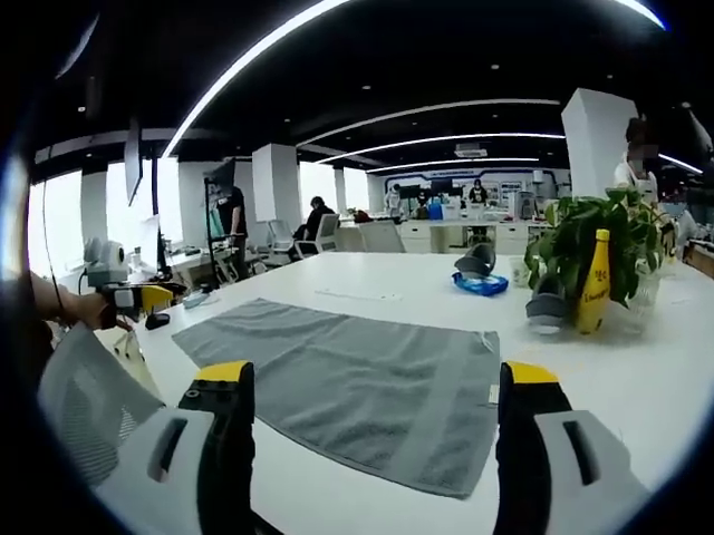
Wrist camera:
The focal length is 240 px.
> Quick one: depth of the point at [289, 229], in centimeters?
343.8 cm
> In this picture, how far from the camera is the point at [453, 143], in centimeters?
527.9 cm
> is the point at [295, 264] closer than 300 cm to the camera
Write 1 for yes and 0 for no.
1
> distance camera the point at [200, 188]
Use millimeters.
3798 mm
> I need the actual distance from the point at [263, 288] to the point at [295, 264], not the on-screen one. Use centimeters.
38.1 cm
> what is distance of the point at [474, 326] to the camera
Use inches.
17.7 in
